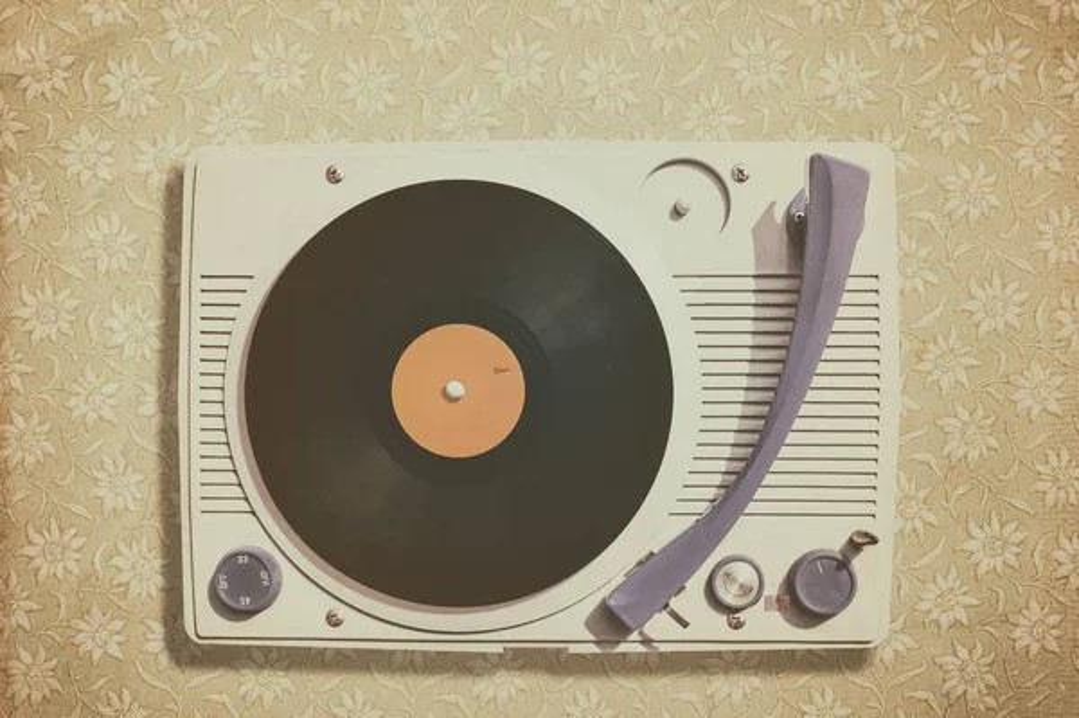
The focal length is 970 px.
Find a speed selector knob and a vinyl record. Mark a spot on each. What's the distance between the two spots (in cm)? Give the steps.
Speed selector knob: pixel (247, 580), depth ≈ 70.5 cm
Vinyl record: pixel (405, 403), depth ≈ 68.1 cm
Difference in the image plane ≈ 17.6 cm
Depth difference = 70.5 - 68.1 = 2.4 cm
Total distance = √(difference in the image plane² + depth difference²) = √(17.6² + 2.4²) = 17.8 cm
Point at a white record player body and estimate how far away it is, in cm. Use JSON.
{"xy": [714, 385], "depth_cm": 69.1}
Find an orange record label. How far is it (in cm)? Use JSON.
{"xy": [457, 391], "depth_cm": 67.5}
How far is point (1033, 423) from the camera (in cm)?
77.1
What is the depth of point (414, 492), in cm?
67.7
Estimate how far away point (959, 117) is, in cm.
76.7
